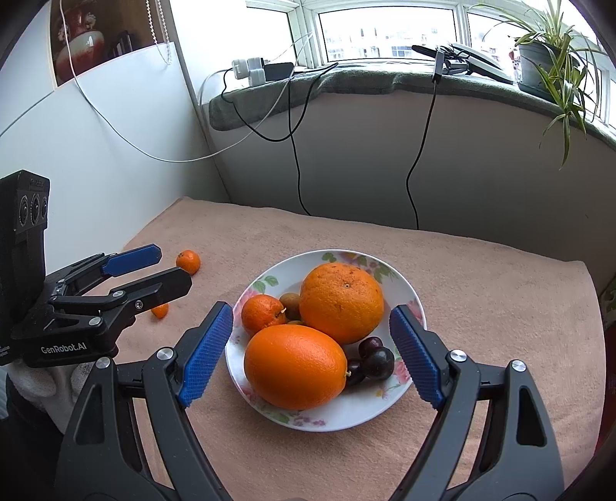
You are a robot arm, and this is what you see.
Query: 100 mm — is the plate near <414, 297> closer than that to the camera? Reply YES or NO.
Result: NO.
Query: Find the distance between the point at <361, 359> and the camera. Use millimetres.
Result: 168 mm.
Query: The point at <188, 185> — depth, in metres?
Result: 0.530 m.
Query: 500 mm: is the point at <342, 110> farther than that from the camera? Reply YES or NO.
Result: NO.
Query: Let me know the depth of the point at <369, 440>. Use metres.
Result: 0.135 m.
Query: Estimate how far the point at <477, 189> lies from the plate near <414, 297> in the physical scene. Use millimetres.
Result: 278 mm.
